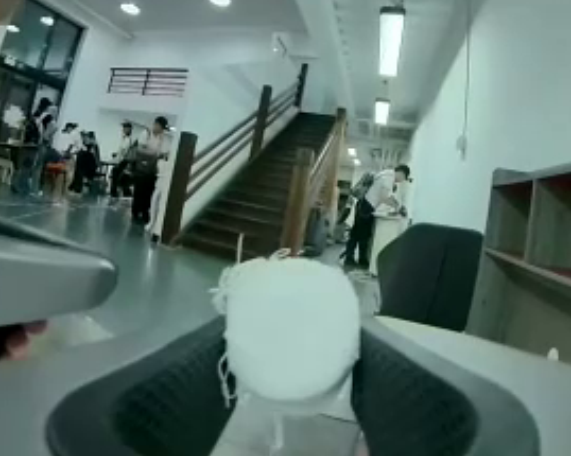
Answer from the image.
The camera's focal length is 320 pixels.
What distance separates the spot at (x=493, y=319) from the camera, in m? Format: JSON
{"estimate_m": 0.950}
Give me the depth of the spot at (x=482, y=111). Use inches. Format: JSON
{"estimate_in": 57.1}
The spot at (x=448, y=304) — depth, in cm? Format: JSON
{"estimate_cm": 112.6}
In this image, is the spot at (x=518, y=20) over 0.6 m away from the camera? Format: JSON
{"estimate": true}
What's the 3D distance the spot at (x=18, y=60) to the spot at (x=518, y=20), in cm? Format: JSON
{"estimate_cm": 796.9}
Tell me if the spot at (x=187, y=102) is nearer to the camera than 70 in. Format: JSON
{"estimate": false}
